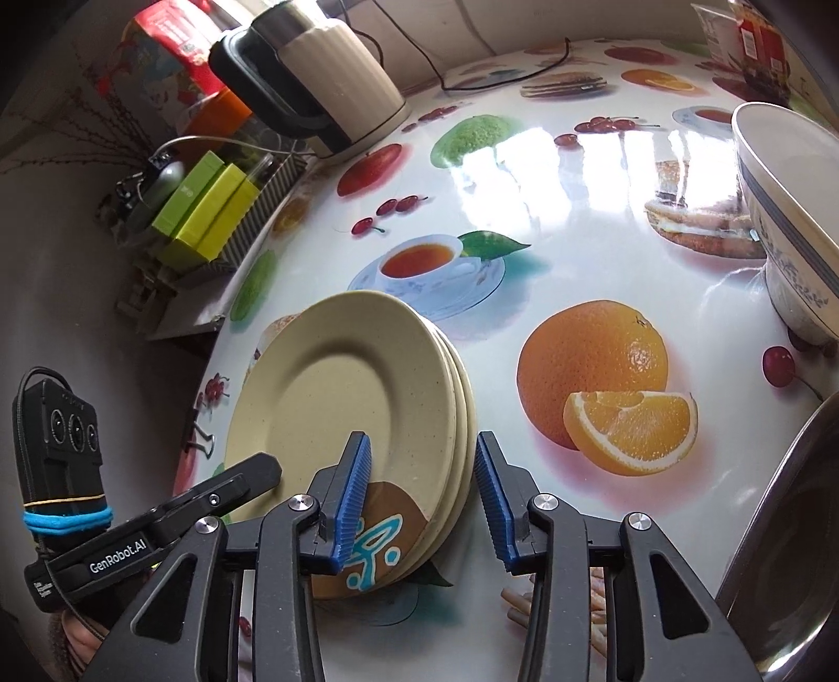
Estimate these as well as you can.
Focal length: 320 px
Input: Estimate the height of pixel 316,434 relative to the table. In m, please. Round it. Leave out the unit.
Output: 0.02
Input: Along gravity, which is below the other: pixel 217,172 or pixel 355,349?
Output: pixel 355,349
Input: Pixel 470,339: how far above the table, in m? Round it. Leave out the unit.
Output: 0.00
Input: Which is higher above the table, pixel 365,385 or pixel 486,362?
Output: pixel 365,385
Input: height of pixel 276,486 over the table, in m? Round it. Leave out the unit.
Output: 0.02
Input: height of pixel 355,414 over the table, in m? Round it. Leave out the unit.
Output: 0.02
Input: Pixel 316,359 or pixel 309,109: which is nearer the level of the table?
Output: pixel 316,359
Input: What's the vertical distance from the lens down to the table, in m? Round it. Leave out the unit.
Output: 0.13
